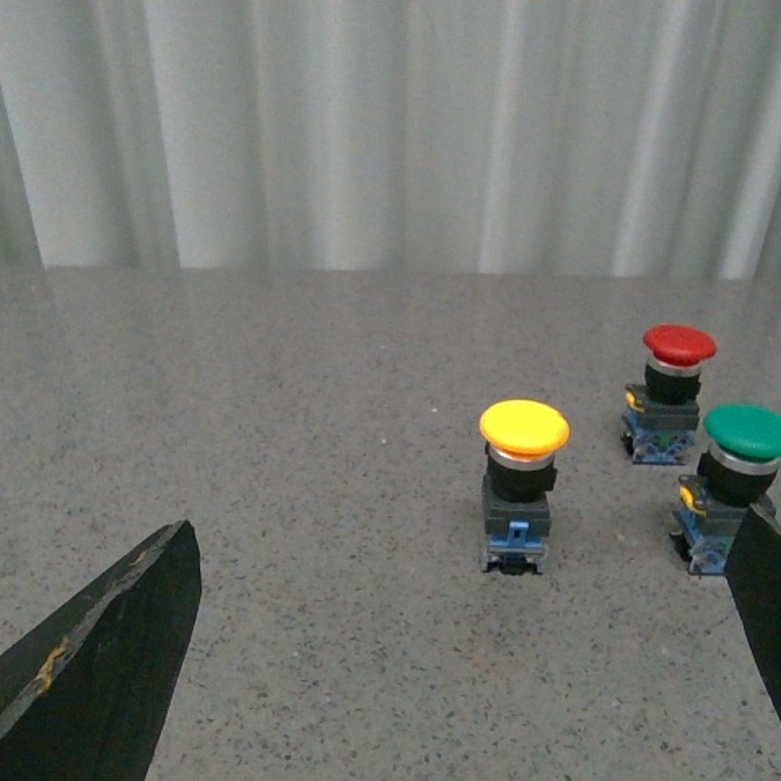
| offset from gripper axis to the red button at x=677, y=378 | 14.5cm right, then 10.0cm down |
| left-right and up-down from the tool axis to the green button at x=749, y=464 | 14.0cm right, then 9.4cm down |
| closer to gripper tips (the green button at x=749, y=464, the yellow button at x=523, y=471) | the yellow button |
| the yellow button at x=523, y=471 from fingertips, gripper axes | 4.5cm right, then 9.8cm down, then 14.7cm forward |
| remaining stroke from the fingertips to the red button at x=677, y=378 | 23.4cm |
